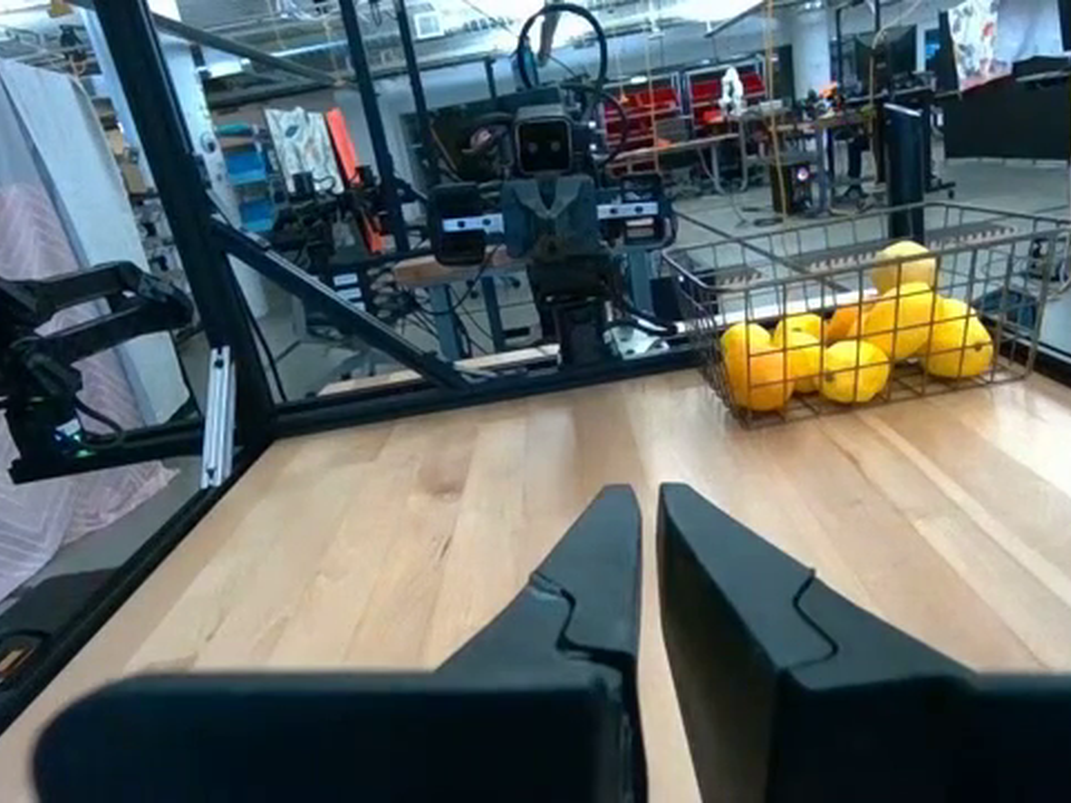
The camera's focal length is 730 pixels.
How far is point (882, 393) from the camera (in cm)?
59.8
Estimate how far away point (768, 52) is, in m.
4.235
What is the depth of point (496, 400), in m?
0.759
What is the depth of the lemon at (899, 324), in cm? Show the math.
Physical span ≈ 6.4 cm
Edges: (882, 349), (926, 285)
Span in the image = √((926 − 882)² + (349 − 285)²) = 78 px
Depth = focal length × physical span / span in the image = 730 × 6.4 / 78 = 59.9 cm
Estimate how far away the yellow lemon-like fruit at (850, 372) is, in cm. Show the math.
Physical span ≈ 5.2 cm
Edges: (824, 372), (889, 372)
Span in the image = 889 − 824 = 65 px
Depth = focal length × physical span / span in the image = 730 × 5.2 / 65 = 58.4 cm
